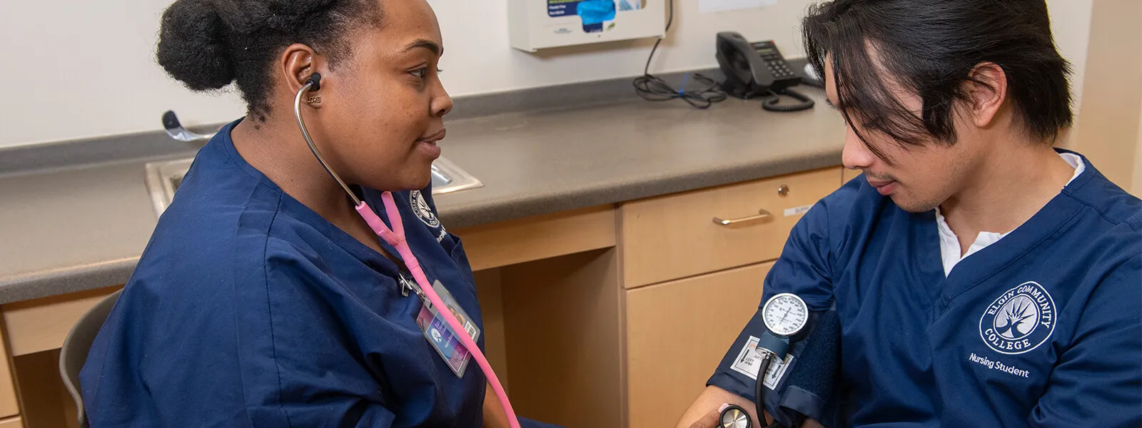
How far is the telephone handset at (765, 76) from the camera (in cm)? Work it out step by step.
Opposite edges: (716, 34), (813, 106)
Real span: about 29.1 cm
Span in the image = sqrt((813 - 716)^2 + (106 - 34)^2) = 121 px
Focal length: about 930 px
Distance from the camera = focal length * real span / span in the image = 930 * 29.1 / 121 = 223.7 cm
